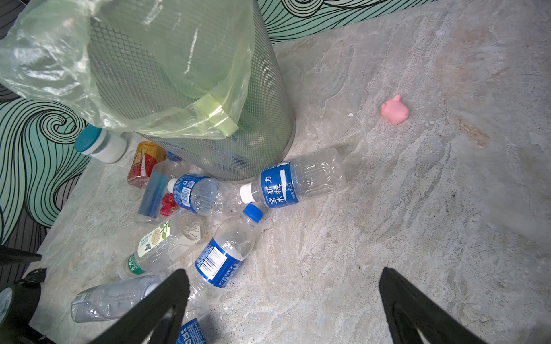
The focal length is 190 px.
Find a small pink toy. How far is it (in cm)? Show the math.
Pixel: (395, 111)
Opposite edges: (388, 100), (400, 122)
Apparent span = sqrt((400 - 388)^2 + (122 - 100)^2) = 25 px
Physical span ≈ 3.9 cm
Distance = focal length * physical span / apparent span = 190 * 3.9 / 25 = 29.6 cm
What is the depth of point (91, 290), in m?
0.334
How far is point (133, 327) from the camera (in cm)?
6.2
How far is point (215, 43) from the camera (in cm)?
16.7
